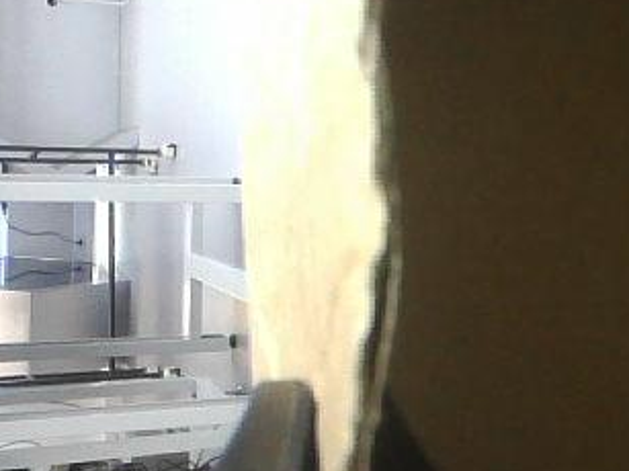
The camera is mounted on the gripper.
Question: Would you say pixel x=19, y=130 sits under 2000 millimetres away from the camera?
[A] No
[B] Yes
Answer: [A]

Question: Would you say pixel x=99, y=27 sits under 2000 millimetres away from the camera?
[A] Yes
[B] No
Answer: [B]

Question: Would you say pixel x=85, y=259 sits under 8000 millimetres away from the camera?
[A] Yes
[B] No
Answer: [A]

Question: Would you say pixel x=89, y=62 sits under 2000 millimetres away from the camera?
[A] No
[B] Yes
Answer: [A]

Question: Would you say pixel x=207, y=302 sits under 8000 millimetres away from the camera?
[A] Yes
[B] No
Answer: [A]

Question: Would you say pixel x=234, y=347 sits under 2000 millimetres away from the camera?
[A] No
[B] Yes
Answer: [A]

